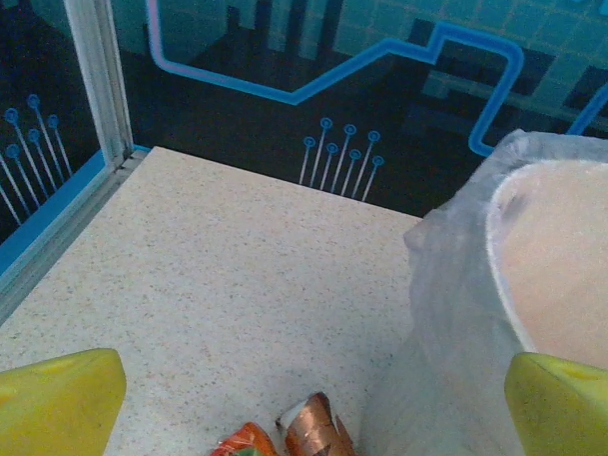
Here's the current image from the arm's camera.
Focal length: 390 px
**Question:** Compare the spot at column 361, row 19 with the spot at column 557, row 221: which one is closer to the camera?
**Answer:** the spot at column 557, row 221

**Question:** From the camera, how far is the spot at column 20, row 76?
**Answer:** approx. 45.7 cm

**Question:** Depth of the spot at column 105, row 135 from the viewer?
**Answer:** approx. 63.5 cm

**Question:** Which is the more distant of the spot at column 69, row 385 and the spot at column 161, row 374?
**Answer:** the spot at column 161, row 374

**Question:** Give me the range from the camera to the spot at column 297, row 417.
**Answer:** approx. 35.1 cm

